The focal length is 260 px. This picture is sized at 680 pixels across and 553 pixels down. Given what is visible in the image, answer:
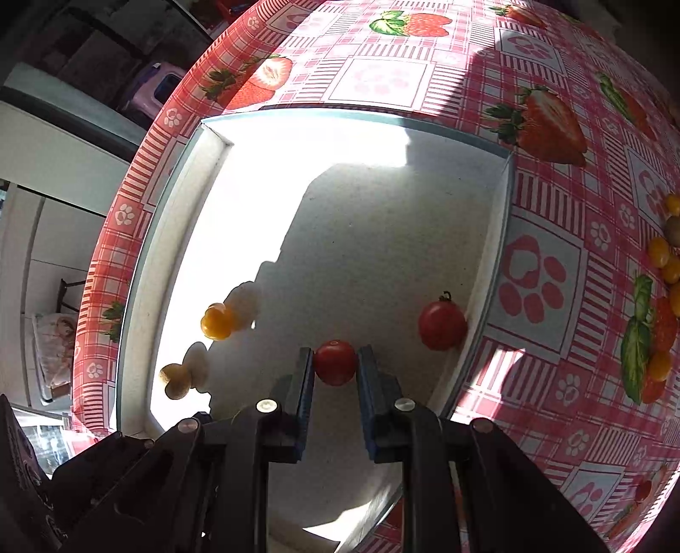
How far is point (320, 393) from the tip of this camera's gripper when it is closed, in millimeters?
20

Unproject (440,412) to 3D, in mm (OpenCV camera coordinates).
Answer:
(42, 47, 88)

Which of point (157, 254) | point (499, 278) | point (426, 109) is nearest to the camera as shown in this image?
point (499, 278)

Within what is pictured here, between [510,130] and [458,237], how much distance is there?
92mm

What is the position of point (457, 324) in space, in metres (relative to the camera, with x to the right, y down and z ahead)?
(0.053, 0.015, 0.103)

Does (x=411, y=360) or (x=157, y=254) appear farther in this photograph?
(x=157, y=254)

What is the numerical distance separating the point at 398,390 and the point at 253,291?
0.336ft

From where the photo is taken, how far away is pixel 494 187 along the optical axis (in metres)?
0.11

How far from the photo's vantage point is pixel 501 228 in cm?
8.8

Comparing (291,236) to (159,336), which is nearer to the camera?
(291,236)

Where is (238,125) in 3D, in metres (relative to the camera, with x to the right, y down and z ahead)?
(-0.067, -0.116, 0.150)

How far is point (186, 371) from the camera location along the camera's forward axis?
15.7 cm

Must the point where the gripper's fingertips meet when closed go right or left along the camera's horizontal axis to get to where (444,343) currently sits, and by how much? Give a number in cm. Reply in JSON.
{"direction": "right", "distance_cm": 4.7}

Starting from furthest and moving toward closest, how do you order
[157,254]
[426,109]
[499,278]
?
[157,254] > [426,109] > [499,278]

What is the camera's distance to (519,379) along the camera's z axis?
10.3 cm

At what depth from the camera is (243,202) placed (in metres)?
0.17

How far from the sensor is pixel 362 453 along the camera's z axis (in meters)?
0.12

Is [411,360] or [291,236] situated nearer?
[411,360]

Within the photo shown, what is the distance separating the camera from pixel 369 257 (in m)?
0.13

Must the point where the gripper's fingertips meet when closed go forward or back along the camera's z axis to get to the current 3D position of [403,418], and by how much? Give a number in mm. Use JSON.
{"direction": "back", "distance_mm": 58}

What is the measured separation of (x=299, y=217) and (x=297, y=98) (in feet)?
0.38

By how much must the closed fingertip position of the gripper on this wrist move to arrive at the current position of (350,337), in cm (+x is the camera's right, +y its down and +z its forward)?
(0.8, -1.3, 0.2)

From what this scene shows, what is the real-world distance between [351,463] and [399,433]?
0.240ft

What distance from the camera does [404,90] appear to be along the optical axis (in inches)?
5.60

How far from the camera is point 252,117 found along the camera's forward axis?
0.449 ft

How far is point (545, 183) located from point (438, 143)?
74 mm

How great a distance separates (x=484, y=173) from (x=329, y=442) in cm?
16.4
